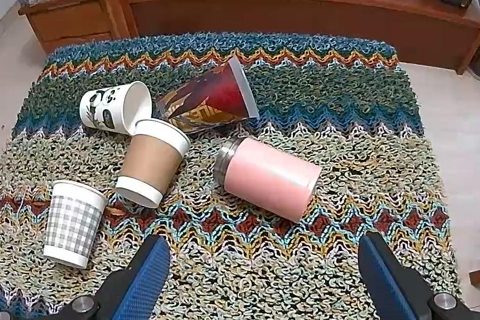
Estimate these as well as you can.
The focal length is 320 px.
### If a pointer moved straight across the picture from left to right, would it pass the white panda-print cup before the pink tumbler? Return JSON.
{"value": "yes"}

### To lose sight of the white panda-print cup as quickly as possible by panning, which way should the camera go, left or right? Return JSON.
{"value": "right"}

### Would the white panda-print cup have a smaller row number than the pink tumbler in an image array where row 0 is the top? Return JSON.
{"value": "yes"}

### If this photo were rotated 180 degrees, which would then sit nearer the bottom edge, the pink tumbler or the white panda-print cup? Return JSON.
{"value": "the white panda-print cup"}

